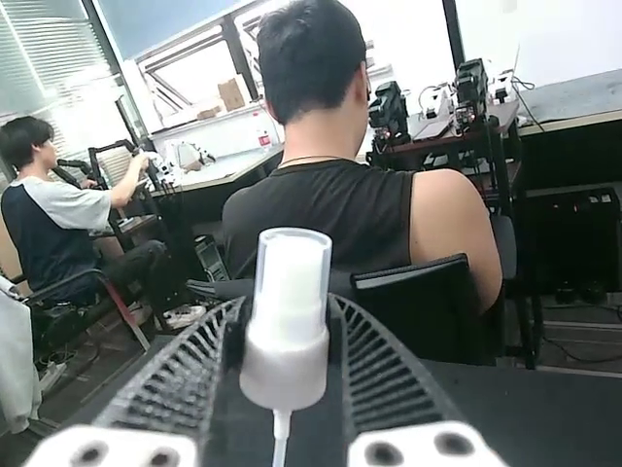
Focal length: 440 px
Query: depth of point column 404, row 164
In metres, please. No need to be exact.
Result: 1.14 m
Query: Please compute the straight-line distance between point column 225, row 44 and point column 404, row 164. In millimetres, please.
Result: 1528 mm
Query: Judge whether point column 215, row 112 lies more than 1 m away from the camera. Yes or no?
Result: yes
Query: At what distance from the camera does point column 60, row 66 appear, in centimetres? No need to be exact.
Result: 257 cm
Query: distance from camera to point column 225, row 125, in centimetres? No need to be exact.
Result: 243 cm
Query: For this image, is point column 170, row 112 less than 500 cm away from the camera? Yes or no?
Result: yes
